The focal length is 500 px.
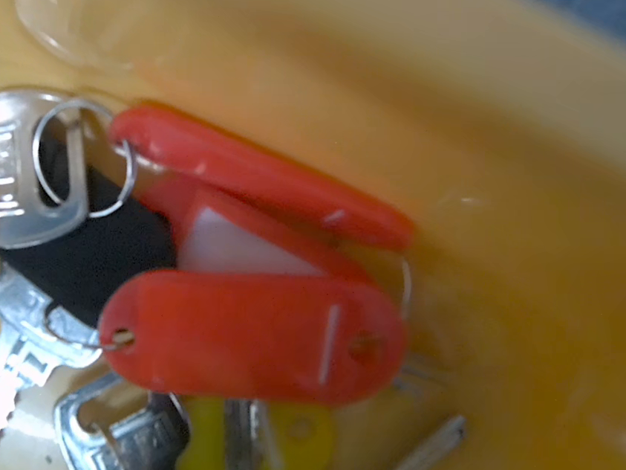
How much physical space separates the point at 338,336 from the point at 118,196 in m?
0.04

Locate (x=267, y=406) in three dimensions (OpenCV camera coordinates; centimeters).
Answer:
(-0.9, 3.0, 9.3)

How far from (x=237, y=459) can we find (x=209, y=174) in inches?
1.99

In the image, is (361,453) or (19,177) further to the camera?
(361,453)

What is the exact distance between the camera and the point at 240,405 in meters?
0.09

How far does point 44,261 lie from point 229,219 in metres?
0.03

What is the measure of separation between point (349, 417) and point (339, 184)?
43 mm

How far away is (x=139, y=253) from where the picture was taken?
3.22 inches

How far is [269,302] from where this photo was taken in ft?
0.27

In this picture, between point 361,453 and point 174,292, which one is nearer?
point 174,292

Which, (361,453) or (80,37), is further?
(361,453)

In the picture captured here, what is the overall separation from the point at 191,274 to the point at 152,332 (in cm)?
1.1

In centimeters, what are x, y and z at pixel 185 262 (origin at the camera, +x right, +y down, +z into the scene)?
(-2.2, 0.4, 8.4)

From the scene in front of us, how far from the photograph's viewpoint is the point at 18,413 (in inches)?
3.51

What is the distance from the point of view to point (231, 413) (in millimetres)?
91

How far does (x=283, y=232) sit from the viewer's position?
88mm

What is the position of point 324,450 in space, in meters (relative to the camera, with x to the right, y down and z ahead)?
(0.002, 0.039, 0.098)

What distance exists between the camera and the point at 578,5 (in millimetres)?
103

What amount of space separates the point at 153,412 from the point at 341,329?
3.8cm

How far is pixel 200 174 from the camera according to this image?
0.08 m

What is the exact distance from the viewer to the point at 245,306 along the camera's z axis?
0.08m
